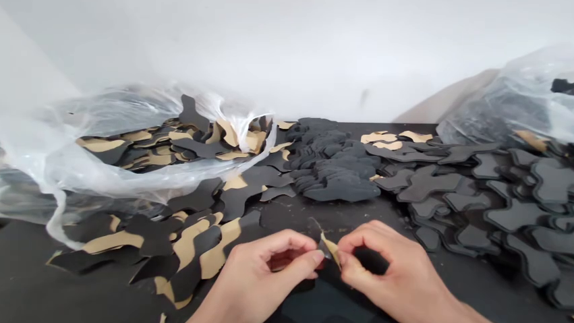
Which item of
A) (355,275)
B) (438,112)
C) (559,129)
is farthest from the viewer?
(438,112)

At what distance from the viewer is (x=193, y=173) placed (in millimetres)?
354

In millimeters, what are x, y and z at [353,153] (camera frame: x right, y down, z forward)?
(123, -20, 378)

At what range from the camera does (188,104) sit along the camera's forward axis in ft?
1.327

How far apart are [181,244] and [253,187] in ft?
0.439

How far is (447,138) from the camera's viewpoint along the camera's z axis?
46.3cm

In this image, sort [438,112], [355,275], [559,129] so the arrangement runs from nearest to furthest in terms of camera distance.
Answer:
[355,275] < [559,129] < [438,112]

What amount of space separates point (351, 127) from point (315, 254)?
1.394ft

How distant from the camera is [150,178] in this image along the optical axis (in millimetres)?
307

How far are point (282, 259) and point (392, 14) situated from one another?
0.699m

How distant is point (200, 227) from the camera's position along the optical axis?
12.23 inches

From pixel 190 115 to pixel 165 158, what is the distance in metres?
0.109

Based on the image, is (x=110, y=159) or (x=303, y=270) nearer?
(x=303, y=270)

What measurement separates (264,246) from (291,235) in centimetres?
2.8

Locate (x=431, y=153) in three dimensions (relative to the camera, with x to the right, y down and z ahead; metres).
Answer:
(0.287, -0.022, 0.387)

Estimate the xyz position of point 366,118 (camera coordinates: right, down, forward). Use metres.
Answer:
(0.212, -0.152, 0.536)

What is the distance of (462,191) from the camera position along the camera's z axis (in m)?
0.283

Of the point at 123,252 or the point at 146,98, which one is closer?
the point at 123,252

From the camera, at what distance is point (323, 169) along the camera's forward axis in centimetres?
34.9

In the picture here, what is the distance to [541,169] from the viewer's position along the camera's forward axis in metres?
0.241

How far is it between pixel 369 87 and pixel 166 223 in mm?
555

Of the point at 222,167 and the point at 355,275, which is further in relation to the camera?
the point at 222,167

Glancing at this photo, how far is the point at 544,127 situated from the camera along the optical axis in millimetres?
289
